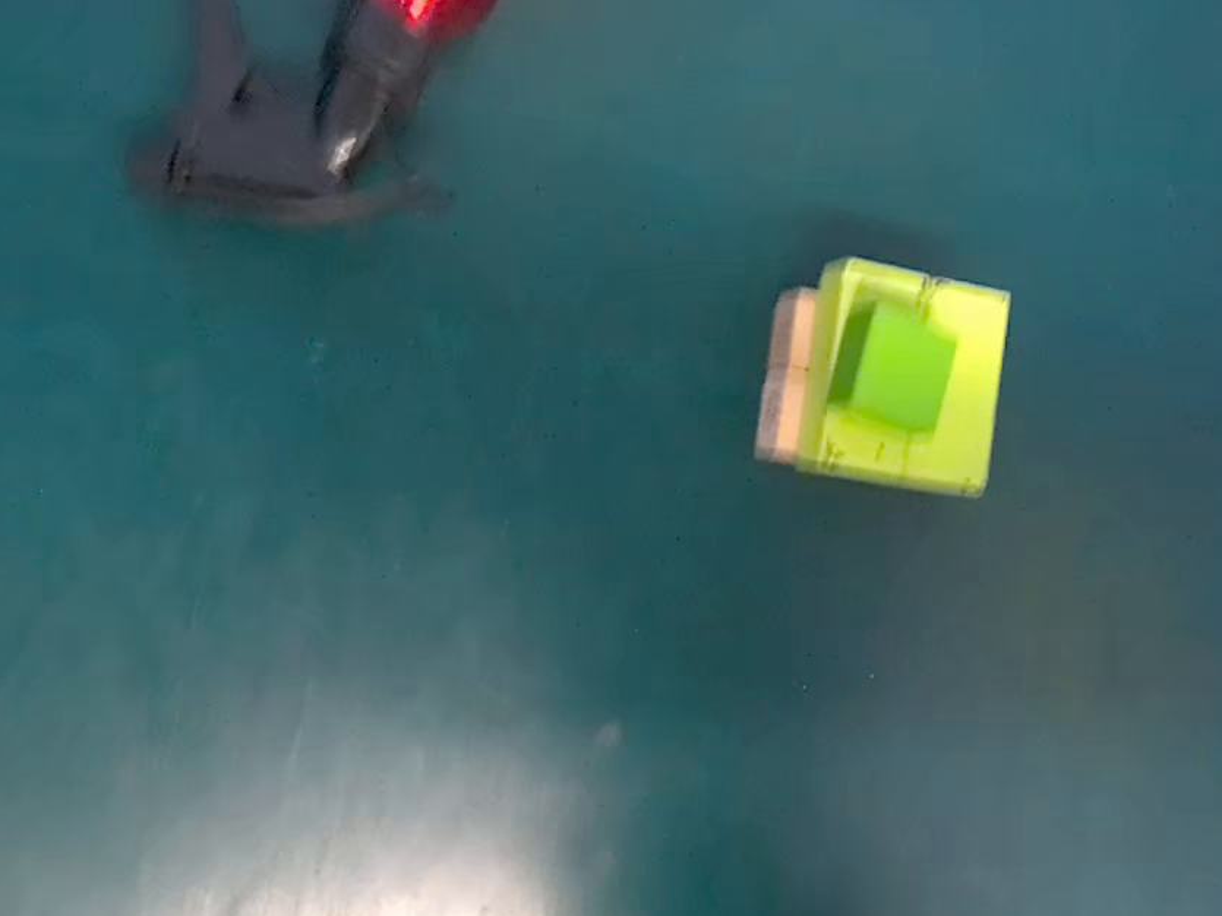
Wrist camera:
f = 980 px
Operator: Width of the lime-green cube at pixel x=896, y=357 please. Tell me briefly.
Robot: The physical width of the lime-green cube at pixel x=896, y=357 comes out to 0.036 meters.
